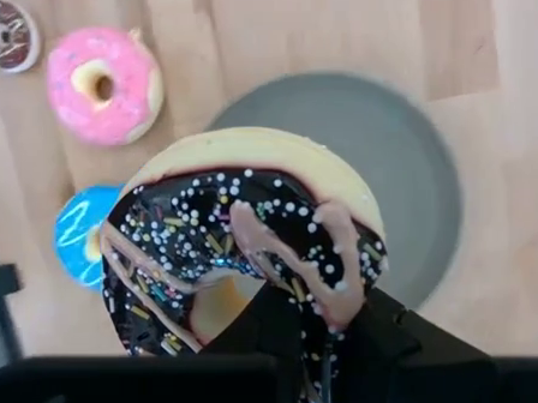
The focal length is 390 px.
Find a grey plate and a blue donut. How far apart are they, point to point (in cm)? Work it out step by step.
Grey plate: at (333, 107), depth ≈ 27.5 cm
Blue donut: at (87, 209), depth ≈ 28.5 cm
Gap across the image ≈ 19.3 cm
Depth gap = 28.5 − 27.5 = 1.0 cm
Straight-line distance = √(gap across the image² + depth gap²) = √(19.3² + 1.0²) = 19.3 cm
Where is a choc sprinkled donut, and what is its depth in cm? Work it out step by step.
Position in the image: (246, 205)
Edge pixels: (112, 210), (363, 296)
Span in pixels = √((363 − 112)² + (296 − 210)²) = 265 px
Actual span ≈ 6.0 cm
Depth = focal length × actual span ÷ span in pixels = 390 × 6.0 ÷ 265 = 8.8 cm
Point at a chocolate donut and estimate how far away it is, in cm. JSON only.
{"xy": [4, 29], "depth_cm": 27.8}
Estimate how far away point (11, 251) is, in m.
0.330
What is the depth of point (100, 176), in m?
0.308
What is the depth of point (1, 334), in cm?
34.7
